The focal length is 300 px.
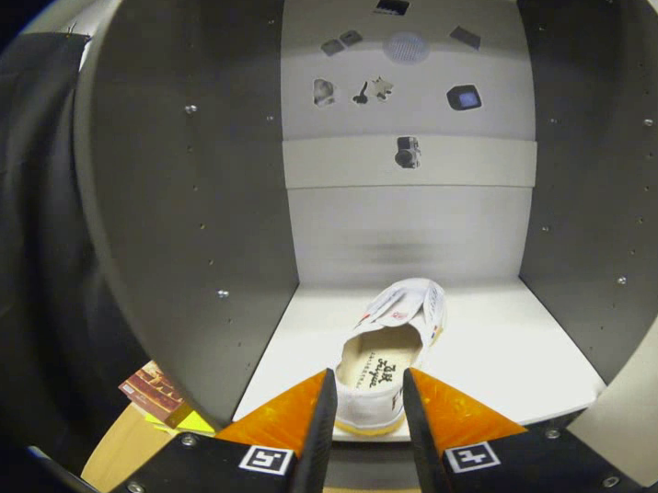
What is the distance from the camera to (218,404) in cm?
19.8

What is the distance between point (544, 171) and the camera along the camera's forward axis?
0.296 m

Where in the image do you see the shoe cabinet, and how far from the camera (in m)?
(188, 209), 0.192 m

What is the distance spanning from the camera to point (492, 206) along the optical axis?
354 mm

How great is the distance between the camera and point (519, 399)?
19.2 centimetres

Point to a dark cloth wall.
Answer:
(8, 209)

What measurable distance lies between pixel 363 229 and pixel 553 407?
1.086 ft

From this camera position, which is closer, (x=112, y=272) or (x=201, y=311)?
(x=112, y=272)

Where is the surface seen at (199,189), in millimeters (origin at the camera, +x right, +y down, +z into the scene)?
(-96, -47, 204)

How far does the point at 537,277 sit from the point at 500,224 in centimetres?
9.8

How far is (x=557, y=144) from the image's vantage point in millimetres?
256

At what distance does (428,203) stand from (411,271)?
11.5 centimetres

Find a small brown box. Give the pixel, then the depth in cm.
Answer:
[153, 391], 42.7 cm

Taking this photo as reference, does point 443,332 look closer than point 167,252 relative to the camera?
No

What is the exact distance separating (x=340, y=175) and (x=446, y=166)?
13.7 cm

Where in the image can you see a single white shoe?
(388, 351)

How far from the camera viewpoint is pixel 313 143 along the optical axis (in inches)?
14.41

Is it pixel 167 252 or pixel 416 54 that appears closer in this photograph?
pixel 167 252

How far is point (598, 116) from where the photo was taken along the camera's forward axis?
6.52 inches

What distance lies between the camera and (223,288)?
23.6 cm

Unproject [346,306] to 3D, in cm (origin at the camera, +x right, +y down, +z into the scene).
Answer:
(2.1, 8.7, 37.4)
